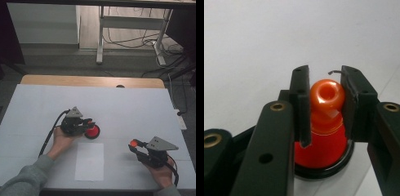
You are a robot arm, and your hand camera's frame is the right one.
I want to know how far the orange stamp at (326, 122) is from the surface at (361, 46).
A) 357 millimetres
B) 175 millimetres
B)
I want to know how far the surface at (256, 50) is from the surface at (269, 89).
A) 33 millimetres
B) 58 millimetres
B)
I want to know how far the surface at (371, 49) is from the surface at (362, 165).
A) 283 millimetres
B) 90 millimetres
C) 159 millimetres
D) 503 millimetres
C)
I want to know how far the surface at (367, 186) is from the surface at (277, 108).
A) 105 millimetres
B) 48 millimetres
A)
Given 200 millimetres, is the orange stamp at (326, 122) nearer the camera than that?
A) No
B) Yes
B)
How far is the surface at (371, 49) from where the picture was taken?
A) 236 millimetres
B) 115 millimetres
A)
